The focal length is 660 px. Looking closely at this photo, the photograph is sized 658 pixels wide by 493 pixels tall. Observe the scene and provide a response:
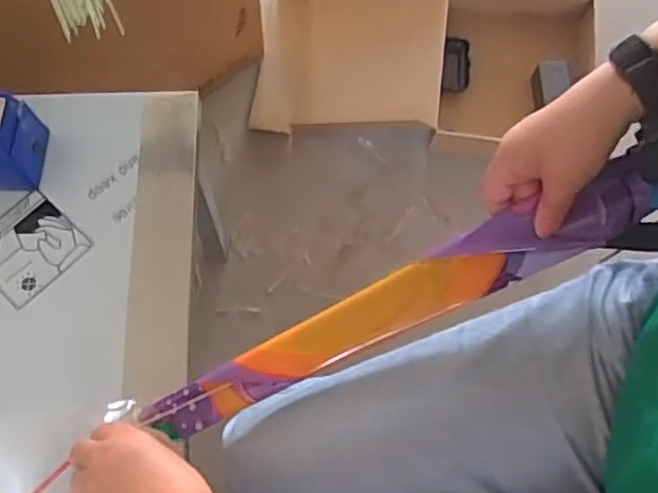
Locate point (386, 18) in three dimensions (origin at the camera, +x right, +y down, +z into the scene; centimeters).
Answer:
(10.2, -41.2, 118.7)

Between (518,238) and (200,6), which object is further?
(200,6)

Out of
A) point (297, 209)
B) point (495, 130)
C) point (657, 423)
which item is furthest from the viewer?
point (495, 130)

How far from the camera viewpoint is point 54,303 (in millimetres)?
605

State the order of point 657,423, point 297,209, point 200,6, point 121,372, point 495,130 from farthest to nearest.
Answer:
point 495,130 → point 297,209 → point 200,6 → point 121,372 → point 657,423

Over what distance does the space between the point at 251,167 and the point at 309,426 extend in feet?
2.170

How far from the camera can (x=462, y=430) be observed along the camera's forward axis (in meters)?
0.506

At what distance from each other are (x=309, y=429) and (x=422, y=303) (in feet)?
0.436

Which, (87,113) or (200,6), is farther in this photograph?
(200,6)

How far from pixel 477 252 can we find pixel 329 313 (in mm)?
127

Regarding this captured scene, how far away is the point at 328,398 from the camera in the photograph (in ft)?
1.791

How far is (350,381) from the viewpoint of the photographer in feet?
1.803

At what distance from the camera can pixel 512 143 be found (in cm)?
49.9

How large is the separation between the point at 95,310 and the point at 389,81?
756mm

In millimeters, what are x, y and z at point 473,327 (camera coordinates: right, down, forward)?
(117, 66, 558)

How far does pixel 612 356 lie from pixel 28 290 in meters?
0.496

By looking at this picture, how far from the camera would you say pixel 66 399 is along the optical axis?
56.9 cm

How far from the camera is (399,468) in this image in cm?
51.1

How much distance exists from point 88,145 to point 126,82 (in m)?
0.406

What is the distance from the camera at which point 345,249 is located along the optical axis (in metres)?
1.128

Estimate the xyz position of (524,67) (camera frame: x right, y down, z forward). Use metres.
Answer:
(0.352, -0.326, 1.219)

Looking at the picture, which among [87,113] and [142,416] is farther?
[87,113]

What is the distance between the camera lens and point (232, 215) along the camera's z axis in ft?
3.594
